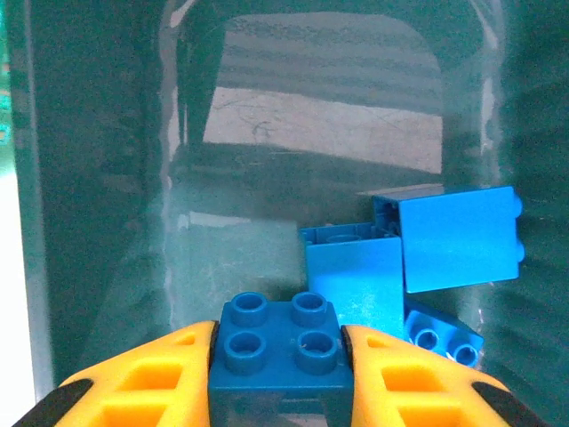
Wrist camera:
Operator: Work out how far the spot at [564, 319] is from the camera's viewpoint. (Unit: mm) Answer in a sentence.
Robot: The estimated depth of the spot at [564, 319] from the camera is 111 millimetres.
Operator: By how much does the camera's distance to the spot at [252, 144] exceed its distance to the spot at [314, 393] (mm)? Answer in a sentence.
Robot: Measured from the camera, the spot at [252, 144] sits behind the spot at [314, 393] by 73 millimetres.
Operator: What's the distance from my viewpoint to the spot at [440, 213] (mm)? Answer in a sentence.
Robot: The distance between the lens and the spot at [440, 213] is 114 millimetres.
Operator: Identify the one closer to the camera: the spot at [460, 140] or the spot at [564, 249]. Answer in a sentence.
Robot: In the depth comparison of the spot at [460, 140] and the spot at [564, 249], the closer one is the spot at [564, 249].
